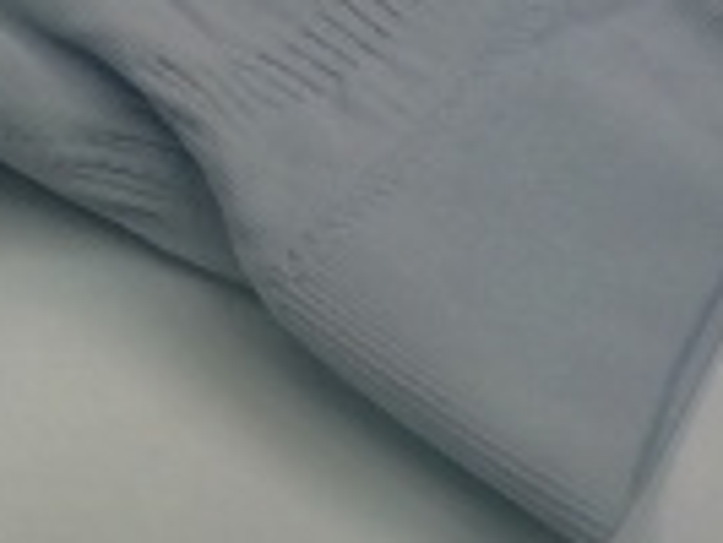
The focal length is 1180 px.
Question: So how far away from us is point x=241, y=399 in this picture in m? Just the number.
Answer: 0.189

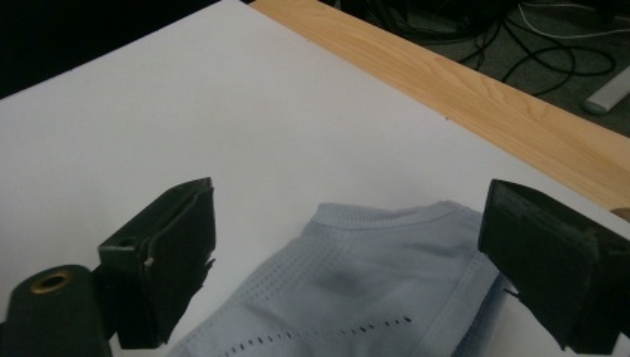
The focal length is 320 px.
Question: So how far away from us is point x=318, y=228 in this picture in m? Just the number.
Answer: 0.218

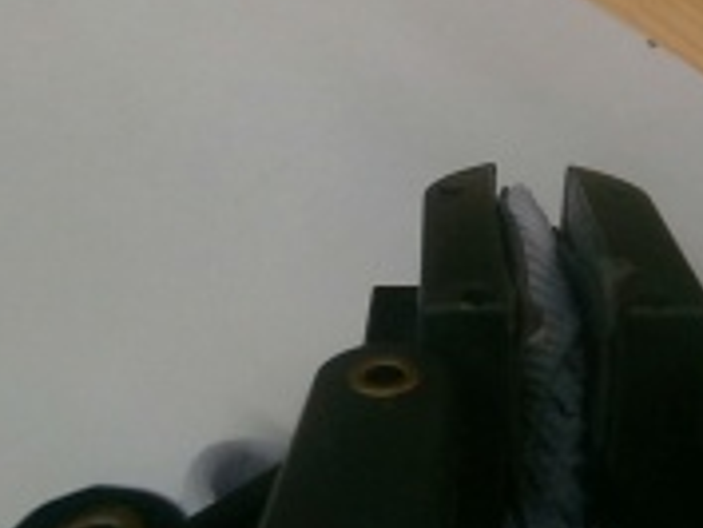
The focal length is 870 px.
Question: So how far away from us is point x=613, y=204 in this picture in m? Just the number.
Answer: 0.099

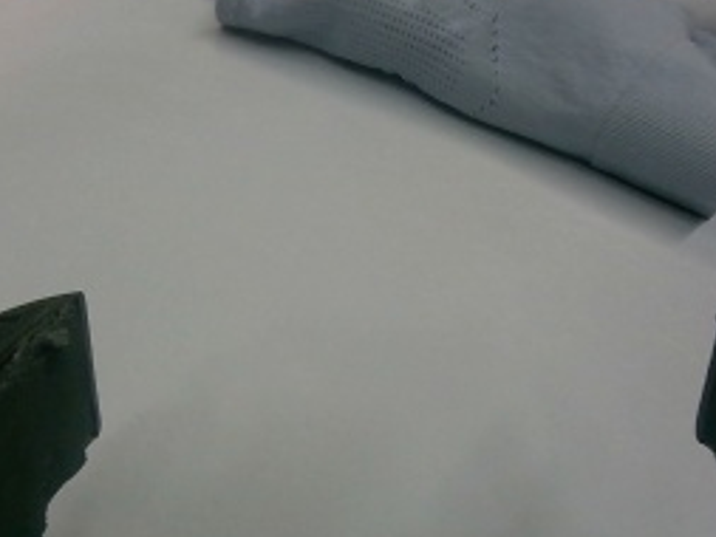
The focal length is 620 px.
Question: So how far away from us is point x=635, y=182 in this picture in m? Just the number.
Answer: 0.267

